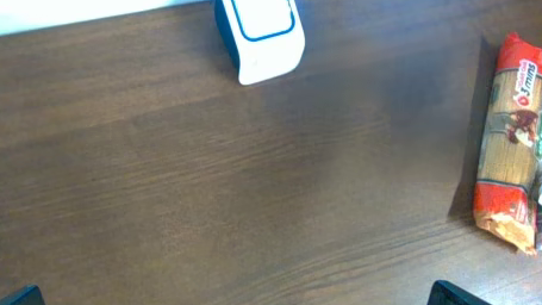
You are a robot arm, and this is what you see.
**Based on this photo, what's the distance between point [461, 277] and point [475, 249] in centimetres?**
4.4 cm

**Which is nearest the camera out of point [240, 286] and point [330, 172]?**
point [240, 286]

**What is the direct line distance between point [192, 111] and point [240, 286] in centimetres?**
22.4 cm

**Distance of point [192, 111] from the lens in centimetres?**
49.3 cm

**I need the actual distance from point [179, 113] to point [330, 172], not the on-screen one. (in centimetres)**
20.9 cm

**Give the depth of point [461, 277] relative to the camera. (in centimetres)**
50.4 cm

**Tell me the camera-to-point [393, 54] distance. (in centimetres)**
59.7 cm

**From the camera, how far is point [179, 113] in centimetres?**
48.7 cm

